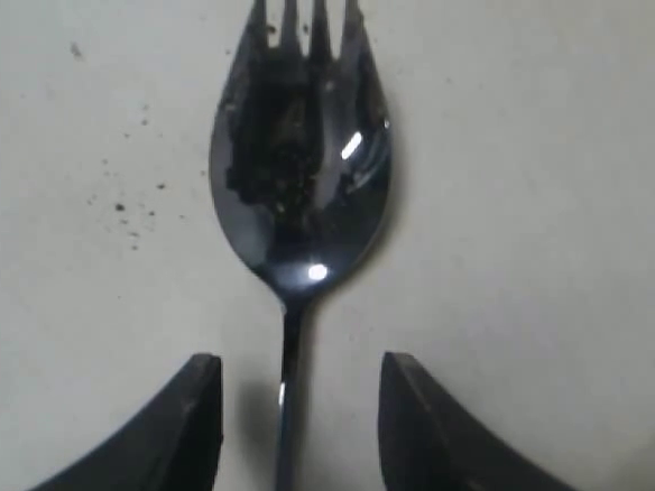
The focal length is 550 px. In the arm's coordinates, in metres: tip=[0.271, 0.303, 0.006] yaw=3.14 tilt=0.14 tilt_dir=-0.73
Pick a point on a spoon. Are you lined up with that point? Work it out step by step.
Spoon: at (300, 161)
Going straight down, the gripper lands at: (308, 360)
Error right in the picture ≈ -0.003 m
Error up in the picture ≈ 0.049 m
Picture right, in the arm's axes = (cos(yaw), sin(yaw)) = (cos(3.14), sin(3.14)) = (-1.000, 0.002)
Picture up, in the arm's axes = (-sin(yaw), cos(yaw)) = (-0.002, -1.000)
Move = error right × picture right + error up × picture up = -0.003 × (-1.000, 0.002) + 0.049 × (-0.002, -1.000) = (0.003, -0.049) m
New position = tip + move = (0.271, 0.303) + (0.003, -0.049) = (0.274, 0.254) m
Distance to move = √(0.003² + (-0.049)²) = 0.049 m
Lined up (within 0.02 m)? 0.049 ≥ 0.02, so no
